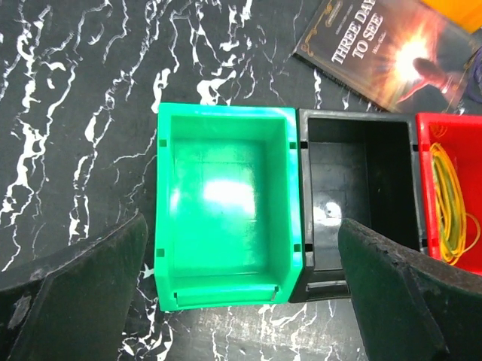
- To back away from the black bin seen at 360,180, should the gripper move toward the right or left side of the image?
= left
- Which side of the photo is the black bin seen at 360,180 not on, right or left?
= left
